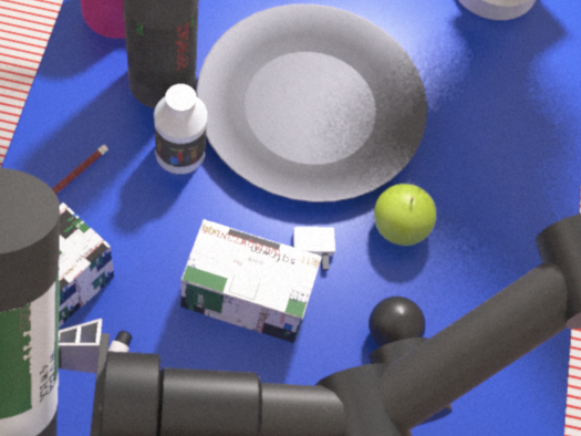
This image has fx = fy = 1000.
Q1. Hey, which is nearer the camera, the ball located at [395, 320] or the point at [122, 422]?
A1. The point at [122, 422] is closest.

Q2. Measure how much further back the bottle located at [180, 131] is relative to the point at [23, 198]. (in inches)
A2. 19 in behind.

Q3. Depth estimate for the box located at [248, 281], please. (in inches)
A3. I'd say 38 in.

Q4. Camera-to-point at [173, 165] range (inches)?
A4. Around 42 in.

Q5. 60 in: is the point at [271, 120] farther than that from the camera? Return a boolean.
A5. false

Q6. What's the range from the camera to the point at [433, 166] (inches)?
A6. About 44 in.

Q7. Looking at this photo, would you say the point at [152, 415] is nearer to the camera than the point at [242, 277]? Return a boolean.
A7. true

Q8. If you measured straight from the box located at [248, 281] to the bottle located at [180, 131] with a ruler, what would you get (inches)?
A8. Around 7 in.

